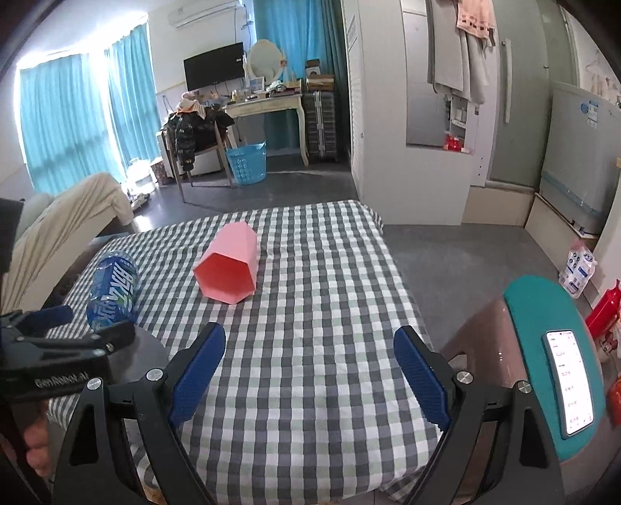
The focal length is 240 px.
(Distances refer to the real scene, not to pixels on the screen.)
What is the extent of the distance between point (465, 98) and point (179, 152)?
1.825m

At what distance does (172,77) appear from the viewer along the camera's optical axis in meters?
1.909

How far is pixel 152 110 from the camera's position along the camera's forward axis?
223.0 centimetres

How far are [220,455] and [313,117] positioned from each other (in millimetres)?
2325

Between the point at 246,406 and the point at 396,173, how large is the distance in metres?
1.175

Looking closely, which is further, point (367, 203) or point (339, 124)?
point (339, 124)

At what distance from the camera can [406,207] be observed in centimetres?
120.7

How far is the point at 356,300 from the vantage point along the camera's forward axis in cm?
25.1

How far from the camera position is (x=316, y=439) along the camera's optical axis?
0.147 meters

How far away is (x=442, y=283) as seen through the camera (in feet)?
3.032

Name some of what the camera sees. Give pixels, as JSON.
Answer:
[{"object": "grey cup", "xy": [144, 357]}, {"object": "lit phone", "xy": [571, 381]}]

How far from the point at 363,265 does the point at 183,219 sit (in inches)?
67.22

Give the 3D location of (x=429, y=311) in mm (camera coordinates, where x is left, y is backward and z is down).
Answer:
(-459, -828, 193)

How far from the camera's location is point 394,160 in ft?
3.417

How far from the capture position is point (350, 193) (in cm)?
168.7

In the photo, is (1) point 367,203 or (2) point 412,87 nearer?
(2) point 412,87

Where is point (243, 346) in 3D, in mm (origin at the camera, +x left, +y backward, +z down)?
(67, -220, 84)

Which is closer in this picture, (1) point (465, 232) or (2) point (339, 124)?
(1) point (465, 232)
